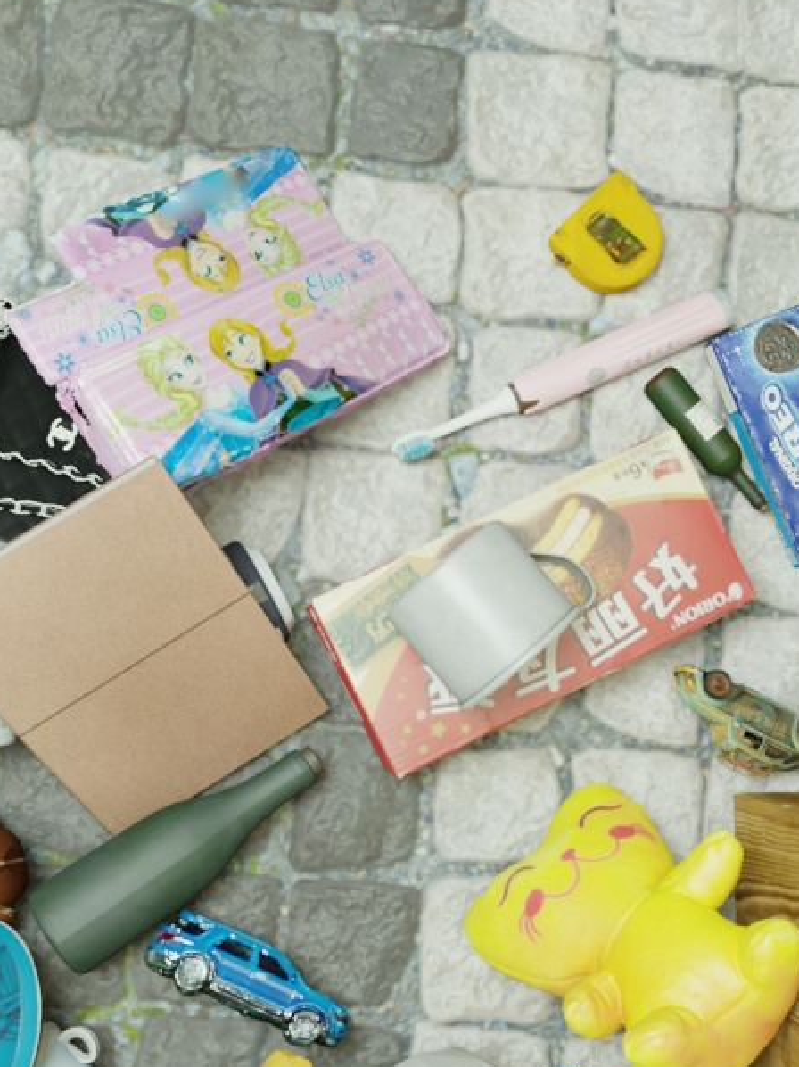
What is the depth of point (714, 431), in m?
0.976
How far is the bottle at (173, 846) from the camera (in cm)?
91.2
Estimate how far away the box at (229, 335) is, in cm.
89.0
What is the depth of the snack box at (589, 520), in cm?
94.7
